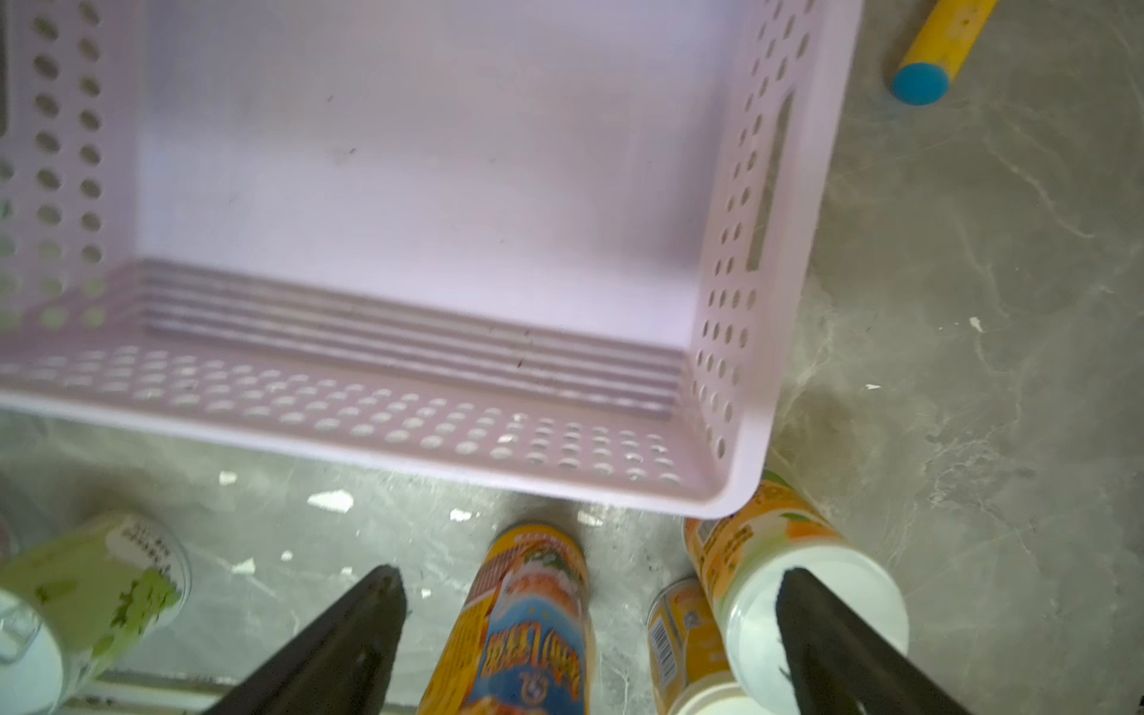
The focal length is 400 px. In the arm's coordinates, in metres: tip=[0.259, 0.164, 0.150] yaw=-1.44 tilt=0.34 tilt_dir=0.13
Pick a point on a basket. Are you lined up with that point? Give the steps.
Basket: pixel (395, 234)
Spot straight below the gripper: (584, 467)
Offset right in the picture ≈ -0.106 m
Offset up in the picture ≈ 0.099 m
Picture right, in the arm's axes = (cos(yaw), sin(yaw)) = (cos(-1.44), sin(-1.44)) = (0.130, -0.991)
Picture up, in the arm's axes = (-sin(yaw), cos(yaw)) = (0.991, 0.130)
Move = offset right × picture right + offset up × picture up = -0.106 × (0.130, -0.991) + 0.099 × (0.991, 0.130) = (0.084, 0.118) m
Target = tip + move = (0.259, 0.164) + (0.084, 0.118) = (0.343, 0.282) m
Length of the move = √(0.084² + 0.118²) = 0.145 m
Lined up (within 0.02 m)? 0.145 ≥ 0.02, so no
